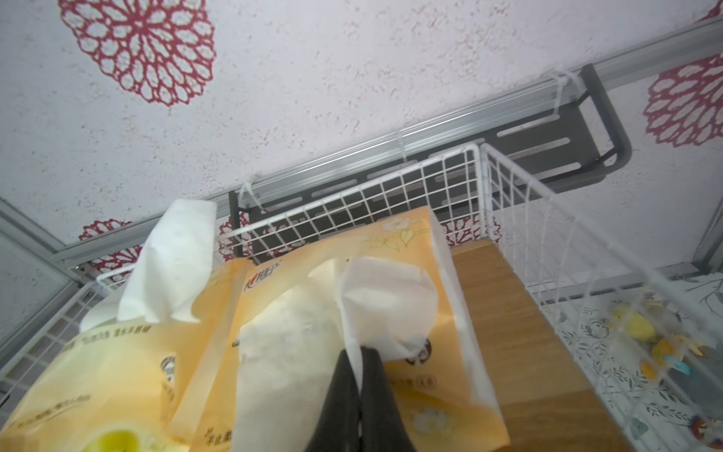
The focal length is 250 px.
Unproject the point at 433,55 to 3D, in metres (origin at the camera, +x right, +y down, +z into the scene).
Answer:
(0.094, -0.193, 0.314)

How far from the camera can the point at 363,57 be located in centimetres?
31.5

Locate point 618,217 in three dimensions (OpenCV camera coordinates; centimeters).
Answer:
(48.2, -0.6, 46.8)

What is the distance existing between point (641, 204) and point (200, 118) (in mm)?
746

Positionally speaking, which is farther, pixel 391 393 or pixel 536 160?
pixel 536 160

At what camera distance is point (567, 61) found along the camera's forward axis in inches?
12.62

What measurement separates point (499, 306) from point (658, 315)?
49.2 cm

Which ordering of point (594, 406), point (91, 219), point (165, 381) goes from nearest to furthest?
point (594, 406)
point (165, 381)
point (91, 219)

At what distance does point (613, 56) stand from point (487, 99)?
0.142 metres

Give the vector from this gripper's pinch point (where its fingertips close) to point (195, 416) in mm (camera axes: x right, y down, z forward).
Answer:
(-80, 38, 28)

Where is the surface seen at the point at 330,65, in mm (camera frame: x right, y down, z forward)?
(-35, -184, 320)

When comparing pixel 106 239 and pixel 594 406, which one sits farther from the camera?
pixel 106 239

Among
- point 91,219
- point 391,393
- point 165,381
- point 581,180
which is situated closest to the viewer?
point 391,393

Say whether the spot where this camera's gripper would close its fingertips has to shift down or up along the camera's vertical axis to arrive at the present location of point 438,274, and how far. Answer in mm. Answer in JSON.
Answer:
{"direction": "up", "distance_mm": 29}

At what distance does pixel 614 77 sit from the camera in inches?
11.82

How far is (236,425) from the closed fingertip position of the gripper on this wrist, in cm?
5.5

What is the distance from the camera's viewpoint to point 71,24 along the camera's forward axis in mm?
294

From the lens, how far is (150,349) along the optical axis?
0.132 meters

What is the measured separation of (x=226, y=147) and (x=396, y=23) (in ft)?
0.927

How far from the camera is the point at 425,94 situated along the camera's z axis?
34.2cm

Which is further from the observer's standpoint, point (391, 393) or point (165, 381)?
point (165, 381)

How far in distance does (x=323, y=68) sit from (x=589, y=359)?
62.0 cm

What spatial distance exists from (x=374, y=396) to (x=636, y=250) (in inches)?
28.11

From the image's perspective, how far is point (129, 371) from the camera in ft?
0.429

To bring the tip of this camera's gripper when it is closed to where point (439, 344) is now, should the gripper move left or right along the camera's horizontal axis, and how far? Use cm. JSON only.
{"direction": "right", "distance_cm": 3.0}

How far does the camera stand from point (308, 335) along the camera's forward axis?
11.3 centimetres

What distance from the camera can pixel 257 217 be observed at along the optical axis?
0.406 meters
